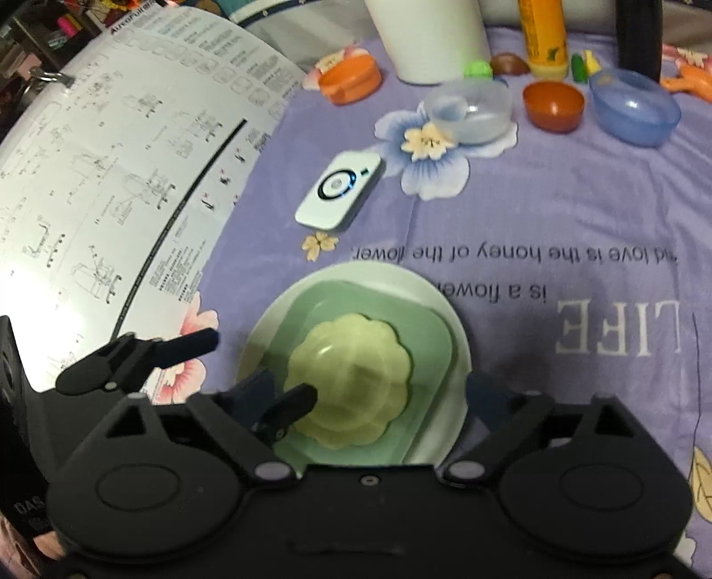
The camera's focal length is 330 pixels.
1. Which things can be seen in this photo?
There are stacked plates, several small bowls, a white device with a round dial, a printed instruction sheet and a floral cloth.
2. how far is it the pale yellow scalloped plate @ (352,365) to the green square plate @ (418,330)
The 3D distance between the pale yellow scalloped plate @ (352,365) and the green square plate @ (418,330) comes to 0.054 meters.
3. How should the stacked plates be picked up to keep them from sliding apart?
Keep them level and support the bottom.
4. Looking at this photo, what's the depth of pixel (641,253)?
Pixel (641,253) is at a depth of 0.187 meters.
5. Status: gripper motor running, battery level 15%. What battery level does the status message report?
The battery level is 15%.
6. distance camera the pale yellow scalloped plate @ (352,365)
Seen from the camera, the pale yellow scalloped plate @ (352,365) lies at a depth of 0.232 meters.
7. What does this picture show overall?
A black gripper is held over a stack of dishes on a purple floral cloth, with small bowls and other items further back.
